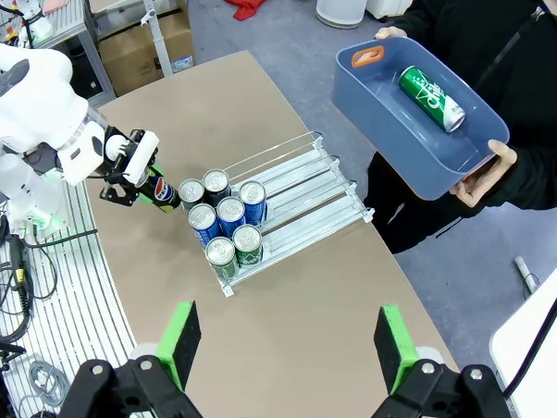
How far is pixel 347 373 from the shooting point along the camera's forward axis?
619 millimetres

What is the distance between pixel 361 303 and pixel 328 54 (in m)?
2.068

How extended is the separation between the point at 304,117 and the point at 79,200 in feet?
4.756

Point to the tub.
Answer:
(393,118)

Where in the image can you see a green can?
(433,97)

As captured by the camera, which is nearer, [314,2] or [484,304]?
[484,304]

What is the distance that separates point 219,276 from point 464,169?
0.502 metres

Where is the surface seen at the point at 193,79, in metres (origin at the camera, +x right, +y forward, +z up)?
(-0.256, 0.937, 0.395)

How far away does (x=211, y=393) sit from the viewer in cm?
59.4

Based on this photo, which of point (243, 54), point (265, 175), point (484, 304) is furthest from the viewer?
point (484, 304)

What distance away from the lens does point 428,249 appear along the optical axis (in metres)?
1.717

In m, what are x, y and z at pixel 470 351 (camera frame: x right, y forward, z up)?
(1.048, 1.485, -0.771)

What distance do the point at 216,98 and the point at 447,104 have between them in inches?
24.46

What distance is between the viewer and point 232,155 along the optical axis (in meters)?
0.824

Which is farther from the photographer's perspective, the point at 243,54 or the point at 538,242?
the point at 538,242

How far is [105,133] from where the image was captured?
1.449 ft

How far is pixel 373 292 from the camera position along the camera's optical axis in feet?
2.271

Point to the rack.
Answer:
[305,179]

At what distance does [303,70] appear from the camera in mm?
2162

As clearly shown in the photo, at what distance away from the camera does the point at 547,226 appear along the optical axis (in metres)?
1.806
